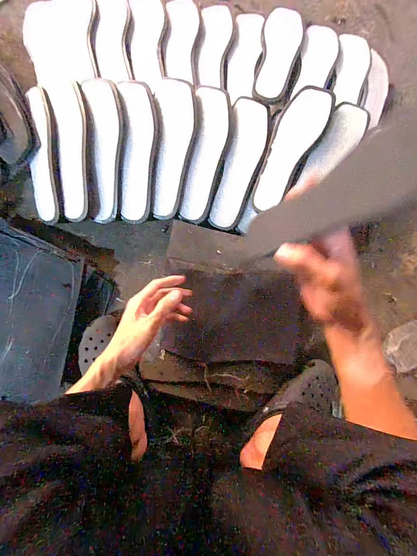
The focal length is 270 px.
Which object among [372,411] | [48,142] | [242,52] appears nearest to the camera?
[372,411]

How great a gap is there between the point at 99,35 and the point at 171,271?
0.491m

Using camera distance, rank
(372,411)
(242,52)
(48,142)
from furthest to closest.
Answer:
(242,52), (48,142), (372,411)

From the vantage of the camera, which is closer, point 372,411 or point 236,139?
point 372,411

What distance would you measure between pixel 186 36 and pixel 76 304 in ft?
1.942

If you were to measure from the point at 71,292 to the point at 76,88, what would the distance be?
0.379 meters

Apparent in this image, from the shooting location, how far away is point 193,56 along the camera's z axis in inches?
21.87

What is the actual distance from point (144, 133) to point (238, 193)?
0.212 m

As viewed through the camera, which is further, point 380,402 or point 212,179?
point 212,179

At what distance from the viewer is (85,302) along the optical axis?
0.534m

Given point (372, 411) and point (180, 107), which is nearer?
point (372, 411)

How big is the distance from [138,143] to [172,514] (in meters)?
0.646

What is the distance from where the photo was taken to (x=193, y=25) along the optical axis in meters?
0.563

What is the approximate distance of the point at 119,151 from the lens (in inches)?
20.10

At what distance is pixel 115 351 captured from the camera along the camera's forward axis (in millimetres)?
390

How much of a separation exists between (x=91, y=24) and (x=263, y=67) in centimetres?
35.6

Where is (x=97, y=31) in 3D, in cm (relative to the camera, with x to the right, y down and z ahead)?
(-22.2, -49.3, 53.8)

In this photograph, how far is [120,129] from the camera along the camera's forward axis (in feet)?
1.657

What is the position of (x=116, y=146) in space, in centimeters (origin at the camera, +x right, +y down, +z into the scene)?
(-17.3, -24.8, 50.8)

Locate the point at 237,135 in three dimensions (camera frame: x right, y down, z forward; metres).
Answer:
(0.057, -0.280, 0.529)

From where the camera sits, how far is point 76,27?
21.29 inches

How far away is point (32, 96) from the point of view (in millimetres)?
514

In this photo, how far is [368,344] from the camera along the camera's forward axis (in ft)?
1.076
